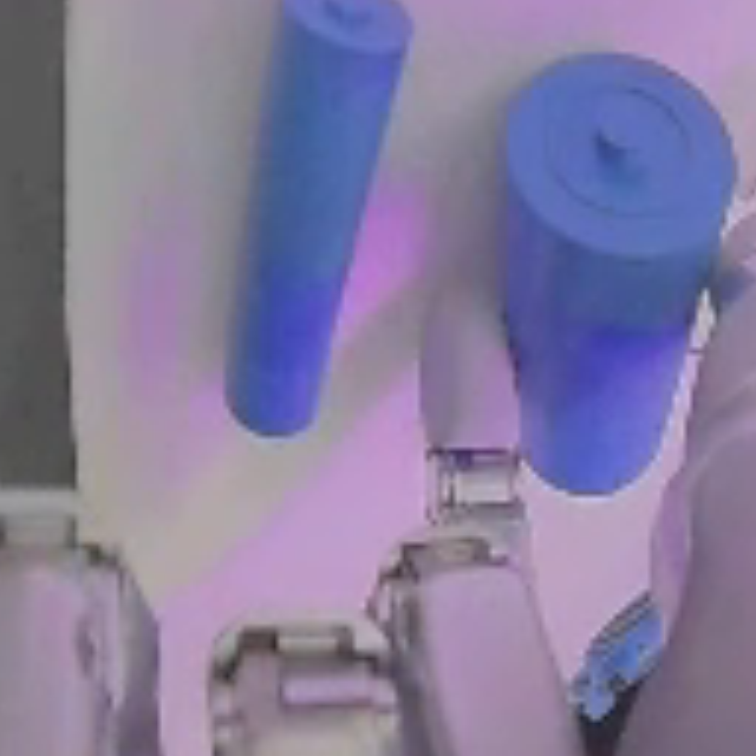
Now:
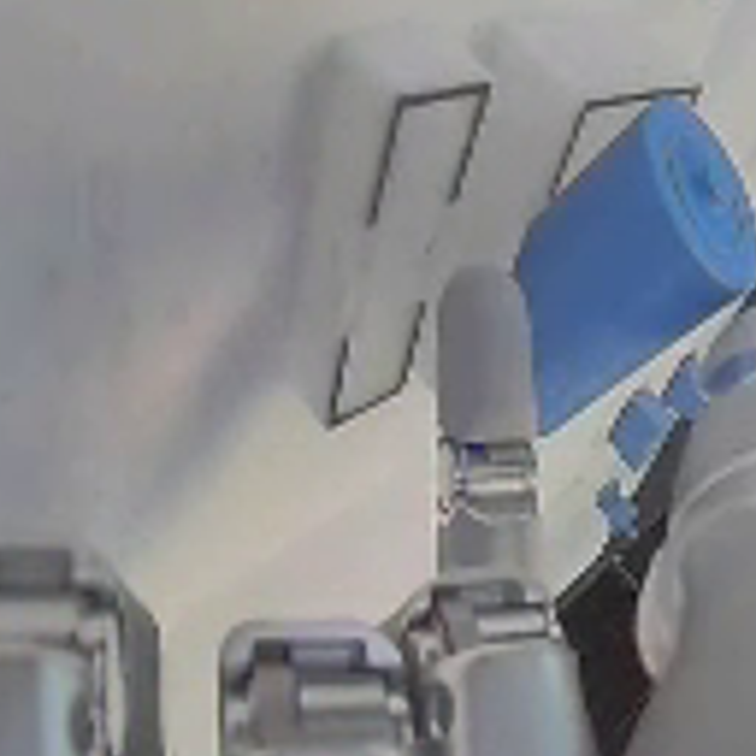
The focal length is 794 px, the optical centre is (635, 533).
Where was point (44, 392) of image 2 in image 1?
[487, 232]
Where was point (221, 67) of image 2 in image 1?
[684, 33]
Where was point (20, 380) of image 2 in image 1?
[479, 213]
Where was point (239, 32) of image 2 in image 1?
[703, 12]
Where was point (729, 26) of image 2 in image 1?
out of view
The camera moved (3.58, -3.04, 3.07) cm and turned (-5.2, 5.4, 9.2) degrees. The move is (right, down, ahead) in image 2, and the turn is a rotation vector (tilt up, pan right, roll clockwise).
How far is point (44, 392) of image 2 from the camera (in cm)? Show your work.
Match in image 1: (487, 232)
Lens distortion: too large to triangulate
Estimated depth ≈ 8.8 cm
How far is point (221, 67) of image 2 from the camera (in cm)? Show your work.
Match in image 1: (684, 33)
Lens distortion: too large to triangulate
Estimated depth ≈ 8.2 cm
